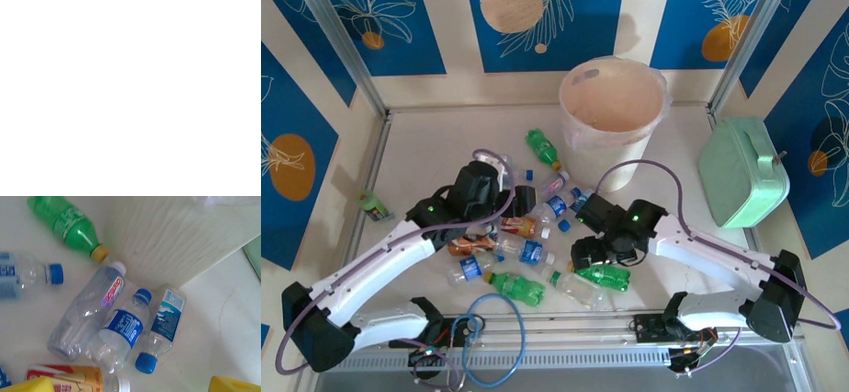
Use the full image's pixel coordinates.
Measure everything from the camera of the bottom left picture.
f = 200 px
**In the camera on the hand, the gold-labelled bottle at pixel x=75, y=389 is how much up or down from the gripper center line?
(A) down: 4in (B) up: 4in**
A

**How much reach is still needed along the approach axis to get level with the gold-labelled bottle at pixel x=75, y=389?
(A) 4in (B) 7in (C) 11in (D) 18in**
A

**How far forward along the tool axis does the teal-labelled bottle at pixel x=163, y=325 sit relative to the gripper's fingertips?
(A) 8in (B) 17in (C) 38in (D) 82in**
A

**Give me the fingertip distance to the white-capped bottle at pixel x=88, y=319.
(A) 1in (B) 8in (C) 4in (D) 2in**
B

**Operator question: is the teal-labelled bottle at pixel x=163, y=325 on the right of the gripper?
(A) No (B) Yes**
B

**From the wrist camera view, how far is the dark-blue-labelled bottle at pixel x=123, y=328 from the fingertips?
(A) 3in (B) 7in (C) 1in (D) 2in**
B

